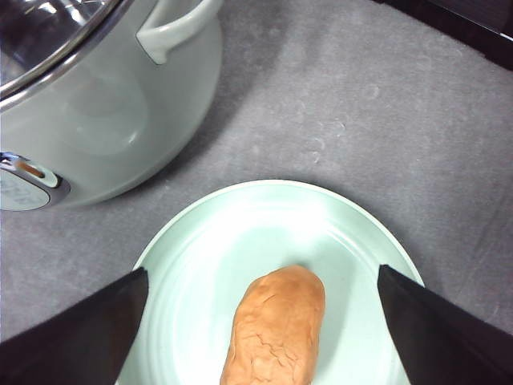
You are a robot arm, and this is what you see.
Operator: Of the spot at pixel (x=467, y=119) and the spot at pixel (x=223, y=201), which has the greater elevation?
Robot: The spot at pixel (x=223, y=201)
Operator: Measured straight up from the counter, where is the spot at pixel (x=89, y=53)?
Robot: 5.2 inches
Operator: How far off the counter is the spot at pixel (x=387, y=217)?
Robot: 0.0 inches
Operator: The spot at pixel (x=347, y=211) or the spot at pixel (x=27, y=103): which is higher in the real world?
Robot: The spot at pixel (x=27, y=103)
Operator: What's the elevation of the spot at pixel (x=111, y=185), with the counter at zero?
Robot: 1.7 inches
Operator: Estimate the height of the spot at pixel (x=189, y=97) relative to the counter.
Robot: 2.3 inches
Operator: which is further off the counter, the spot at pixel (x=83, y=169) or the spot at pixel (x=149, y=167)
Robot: The spot at pixel (x=83, y=169)
